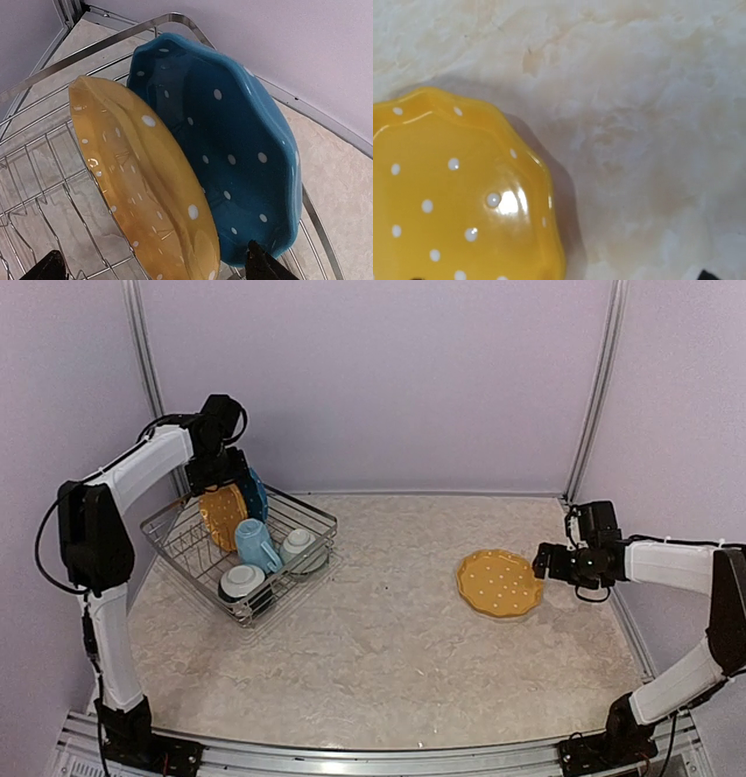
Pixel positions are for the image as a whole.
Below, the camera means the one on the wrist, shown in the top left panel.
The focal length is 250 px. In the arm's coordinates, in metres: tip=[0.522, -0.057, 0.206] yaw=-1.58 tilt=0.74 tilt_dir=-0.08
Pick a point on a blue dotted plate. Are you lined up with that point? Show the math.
Blue dotted plate: at (229, 154)
Going straight down, the gripper lands at: (144, 229)
Offset right in the image ≈ 0.052 m
Offset up in the image ≈ 0.056 m
Image right, in the arm's axes = (cos(yaw), sin(yaw)) = (cos(-1.58), sin(-1.58)) = (-0.009, -1.000)
Image up, in the arm's axes = (-sin(yaw), cos(yaw)) = (1.000, -0.009)
Move = offset right * image right + offset up * image up = 0.052 * (-0.009, -1.000) + 0.056 * (1.000, -0.009) = (0.056, -0.053) m
New position = tip + move = (0.522, -0.057) + (0.056, -0.053) = (0.578, -0.110) m
Length of the move = sqrt(0.056^2 + (-0.053)^2) = 0.077 m
Lined up (within 0.02 m)? 0.077 >= 0.02, so no
